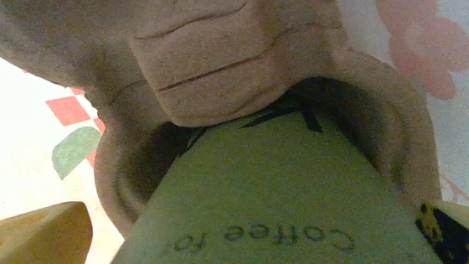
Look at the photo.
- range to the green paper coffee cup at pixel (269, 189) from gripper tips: 34 mm
